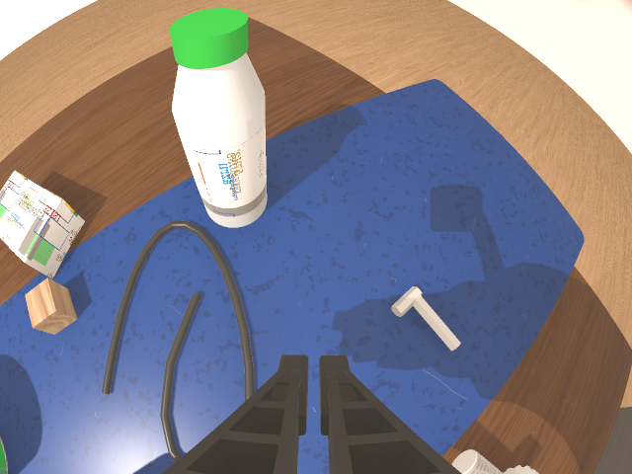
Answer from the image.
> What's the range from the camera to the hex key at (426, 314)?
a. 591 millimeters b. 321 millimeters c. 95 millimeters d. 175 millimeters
d
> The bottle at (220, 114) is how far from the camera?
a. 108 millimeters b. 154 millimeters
a
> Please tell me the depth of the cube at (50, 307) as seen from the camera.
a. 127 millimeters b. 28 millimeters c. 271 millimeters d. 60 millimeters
a
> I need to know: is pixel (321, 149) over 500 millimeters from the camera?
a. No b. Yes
a
